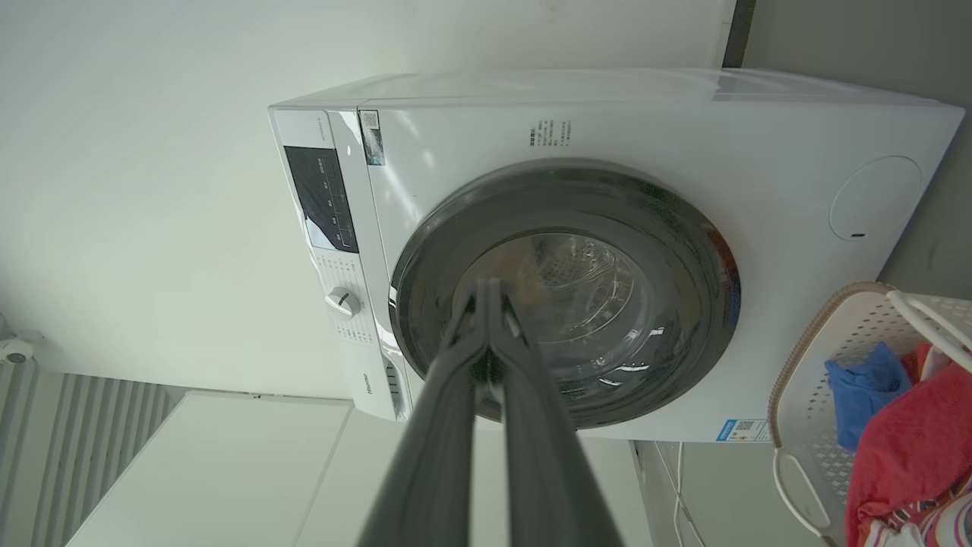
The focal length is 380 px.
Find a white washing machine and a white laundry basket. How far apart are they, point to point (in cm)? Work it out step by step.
White washing machine: pixel (676, 200), depth: about 41.1 cm
White laundry basket: pixel (872, 314), depth: about 43.3 cm
Difference in the image plane: about 28.8 cm
Depth difference = 43.3 - 41.1 = 2.2 cm
Straight-line distance = sqrt(difference in the image plane^2 + depth difference^2) = sqrt(28.8^2 + 2.2^2) = 28.9 cm
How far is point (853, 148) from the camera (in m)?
0.412
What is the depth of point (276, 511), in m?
1.190
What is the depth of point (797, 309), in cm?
53.1
